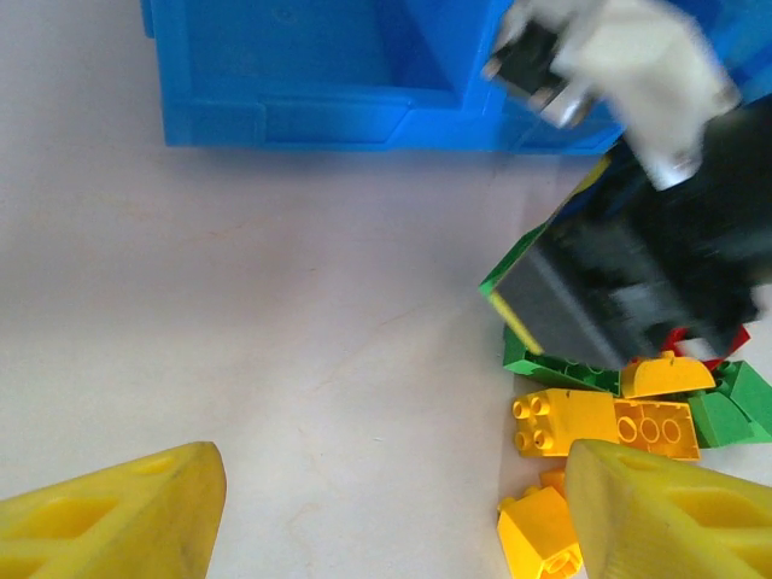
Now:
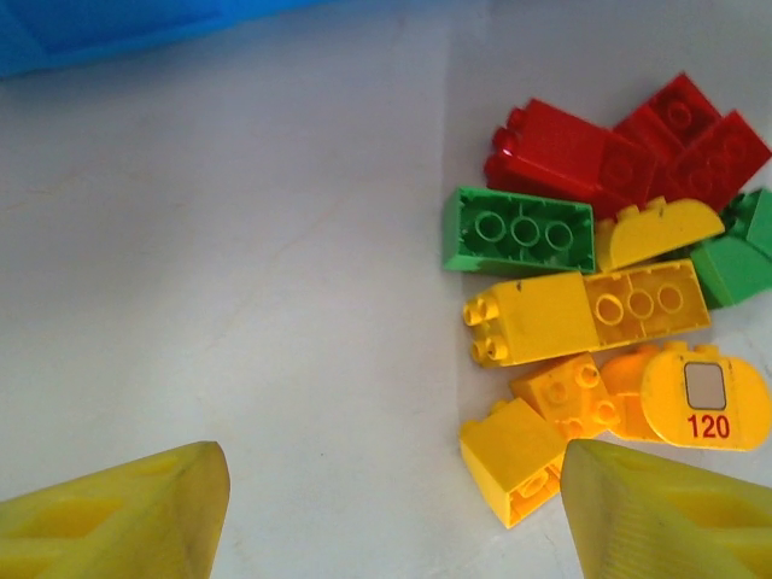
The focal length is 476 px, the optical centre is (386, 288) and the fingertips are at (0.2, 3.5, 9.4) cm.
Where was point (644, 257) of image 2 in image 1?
[657, 393]
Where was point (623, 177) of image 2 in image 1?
[643, 330]
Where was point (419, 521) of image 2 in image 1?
[455, 578]
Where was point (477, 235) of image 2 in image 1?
[536, 347]
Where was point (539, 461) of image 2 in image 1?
[568, 540]
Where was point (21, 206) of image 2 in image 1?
[195, 241]
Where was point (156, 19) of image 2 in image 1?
[335, 136]
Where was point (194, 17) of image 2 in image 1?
[362, 140]
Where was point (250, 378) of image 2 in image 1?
[343, 422]
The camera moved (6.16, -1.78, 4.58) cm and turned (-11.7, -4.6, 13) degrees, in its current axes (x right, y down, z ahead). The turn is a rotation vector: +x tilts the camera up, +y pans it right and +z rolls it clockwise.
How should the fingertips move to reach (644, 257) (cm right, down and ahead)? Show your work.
In image 1: (657, 393)
Lens distortion: small
Without the rotation = (657, 393) rotated by (11.7, 4.6, -13) degrees = (713, 228)
Disparity in x = 713 - 644 = 69 px
Pixels from centre = 713 - 386 = 327 px
Depth = (focal length × move right - pixels from centre × move ahead) / disparity = (476 × 6.16 - 327 × 4.58) / 69 = (2932.16 - 1497.66) / 69 = 1434.5 / 69 = 20.8 cm
Right of the camera = (x - centre x) × depth / focal length = (644 - 386) × 20.8 / 476 = 11.3 cm
Down from the camera = (y - centre y) × depth / focal length = (257 - 288) × 20.8 / 476 = -1.4 cm
From the fingertips = (right, down, depth) - fingertips = (11.3, -1.4, 20.8) - (0.2, 3.5, 9.4) = (11.1, -4.9, 11.4) cm
Would the fingertips close on that exact spot? no
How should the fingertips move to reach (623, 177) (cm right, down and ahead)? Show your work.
In image 1: (643, 330)
Lens distortion: small
Without the rotation = (643, 330) rotated by (11.7, 4.6, -13) degrees = (691, 165)
Disparity in x = 691 - 623 = 68 px
Pixels from centre = 691 - 386 = 305 px
Depth = (focal length × move right - pixels from centre × move ahead) / disparity = (476 × 6.16 - 305 × 4.58) / 68 = (2932.16 - 1396.9) / 68 = 1535.26 / 68 = 22.6 cm
Right of the camera = (x - centre x) × depth / focal length = (623 - 386) × 22.6 / 476 = 11.3 cm
Down from the camera = (y - centre y) × depth / focal length = (177 - 288) × 22.6 / 476 = -5.3 cm
From the fingertips = (right, down, depth) - fingertips = (11.3, -5.3, 22.6) - (0.2, 3.5, 9.4) = (11.1, -8.8, 13.2) cm
Would the fingertips close on that exact spot? no
